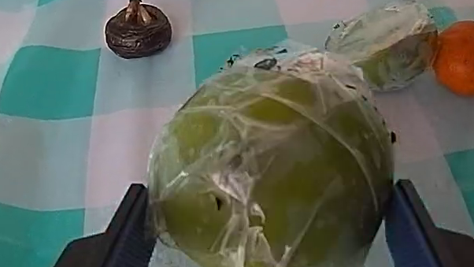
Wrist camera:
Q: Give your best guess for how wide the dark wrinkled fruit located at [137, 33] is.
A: Roughly 3.7cm.
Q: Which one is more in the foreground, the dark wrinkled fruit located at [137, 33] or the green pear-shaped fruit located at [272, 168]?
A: The green pear-shaped fruit.
